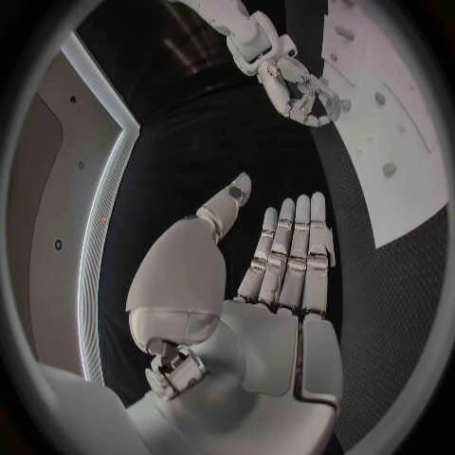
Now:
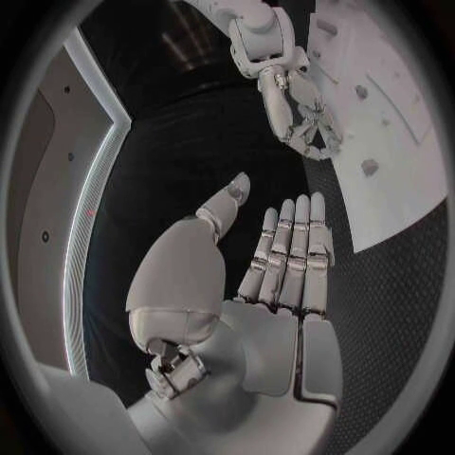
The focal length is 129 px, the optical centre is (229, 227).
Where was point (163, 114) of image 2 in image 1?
[171, 118]
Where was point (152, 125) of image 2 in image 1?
[160, 130]
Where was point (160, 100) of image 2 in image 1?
[167, 104]
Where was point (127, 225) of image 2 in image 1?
[141, 230]
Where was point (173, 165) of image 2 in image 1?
[186, 168]
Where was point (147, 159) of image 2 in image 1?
[158, 164]
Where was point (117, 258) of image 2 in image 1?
[131, 263]
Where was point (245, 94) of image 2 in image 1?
[253, 93]
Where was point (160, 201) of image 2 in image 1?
[174, 205]
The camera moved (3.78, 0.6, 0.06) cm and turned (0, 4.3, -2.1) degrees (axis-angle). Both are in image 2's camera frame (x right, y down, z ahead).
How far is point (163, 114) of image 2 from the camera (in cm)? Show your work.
In image 1: (171, 118)
Lens distortion: too large to triangulate
Estimated depth ~ 120.0 cm
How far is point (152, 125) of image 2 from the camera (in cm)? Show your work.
In image 1: (160, 130)
Lens distortion: too large to triangulate
Estimated depth ~ 117.2 cm
